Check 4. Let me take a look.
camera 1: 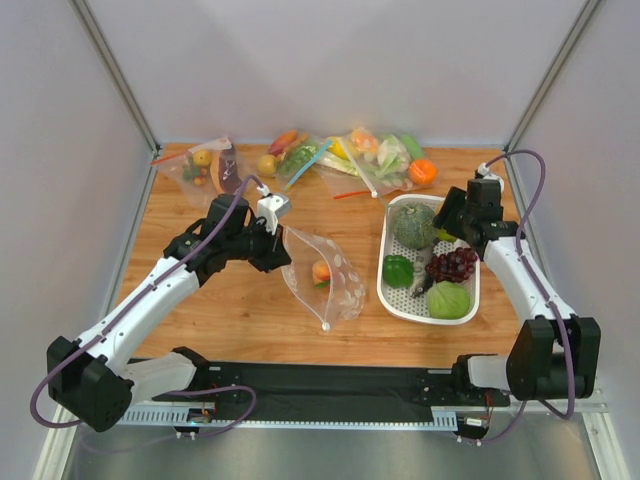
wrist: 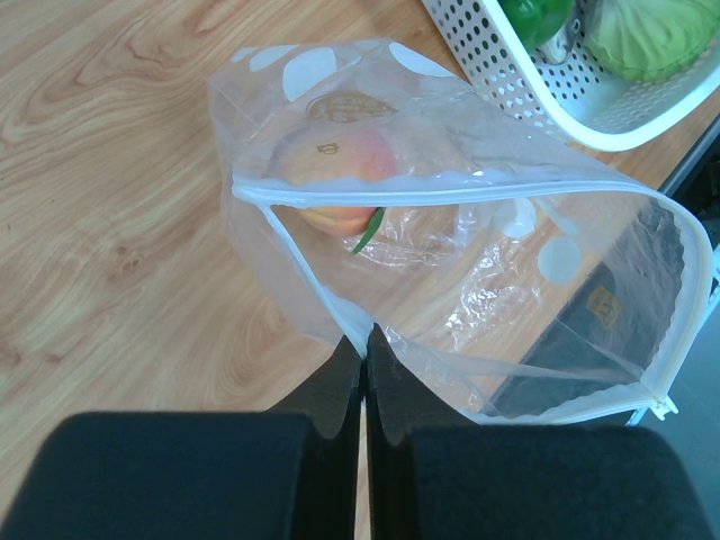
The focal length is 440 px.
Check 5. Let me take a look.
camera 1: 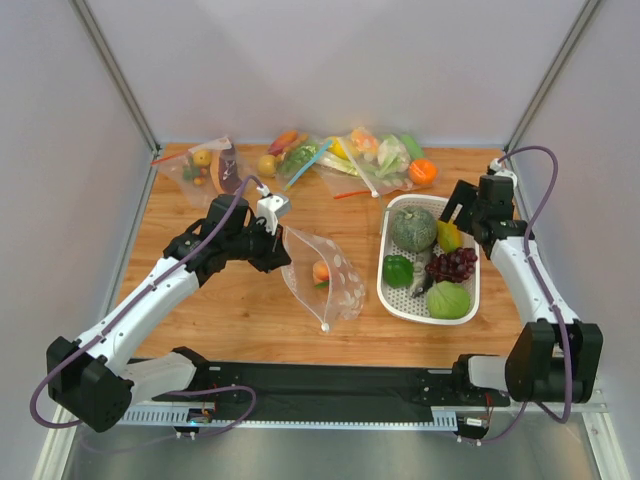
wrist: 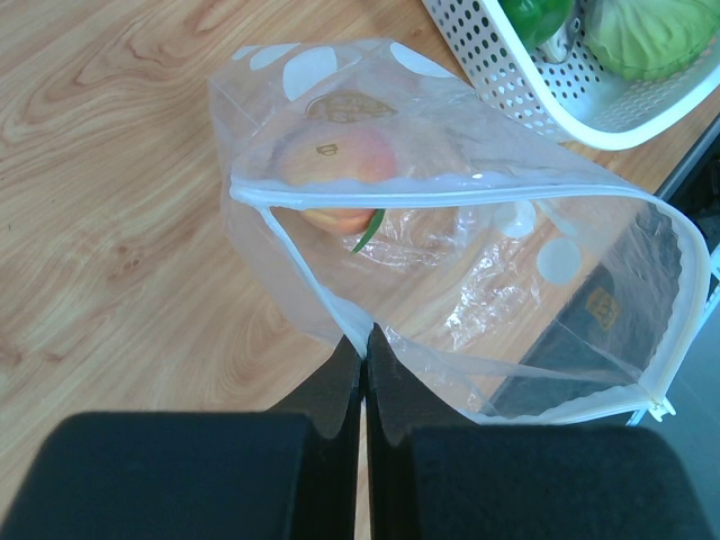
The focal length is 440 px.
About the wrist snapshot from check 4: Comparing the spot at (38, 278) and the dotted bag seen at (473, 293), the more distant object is the dotted bag seen at (473, 293).
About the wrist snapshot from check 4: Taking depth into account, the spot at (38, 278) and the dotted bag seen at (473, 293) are 306 mm apart.
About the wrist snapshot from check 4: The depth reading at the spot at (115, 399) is 281 mm.
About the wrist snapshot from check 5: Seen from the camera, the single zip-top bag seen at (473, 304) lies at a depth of 363 mm.
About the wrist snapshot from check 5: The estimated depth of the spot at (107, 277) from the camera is 280 mm.
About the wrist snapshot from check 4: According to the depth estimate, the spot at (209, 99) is 300 mm from the camera.
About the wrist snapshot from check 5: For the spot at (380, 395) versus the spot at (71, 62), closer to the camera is the spot at (380, 395).
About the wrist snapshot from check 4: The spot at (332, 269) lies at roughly 326 mm from the camera.
